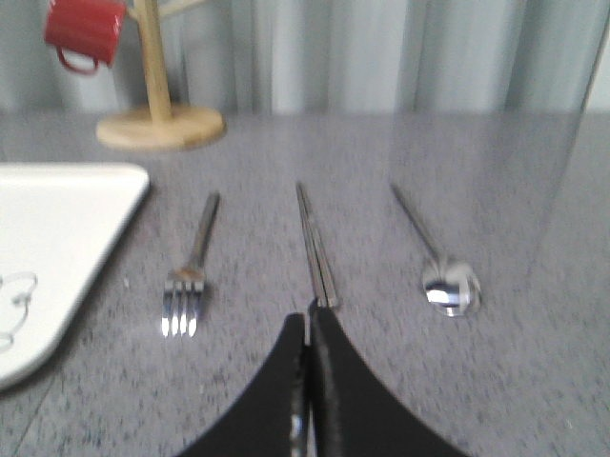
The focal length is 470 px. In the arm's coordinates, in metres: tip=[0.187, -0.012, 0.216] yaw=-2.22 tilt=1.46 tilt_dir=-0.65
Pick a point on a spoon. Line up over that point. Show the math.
Spoon: pixel (452, 288)
Going straight down, the gripper lands: below the picture
Gap right in the picture ≈ 0.092 m
Gap up in the picture ≈ 0.165 m
Picture right, in the arm's axes = (cos(yaw), sin(yaw)) = (cos(-2.22), sin(-2.22)) = (-0.605, -0.797)
Picture up, in the arm's axes = (-sin(yaw), cos(yaw)) = (0.797, -0.605)
Move = gap right × picture right + gap up × picture up = 0.092 × (-0.605, -0.797) + 0.165 × (0.797, -0.605) = (0.076, -0.173) m
Target = tip + move = (0.187, -0.012) + (0.076, -0.173) = (0.263, -0.185) m
Distance to move = √(0.076² + (-0.173)²) = 0.189 m
Lined up to begin with (within 0.02 m)? 0.189 ≥ 0.02, so no
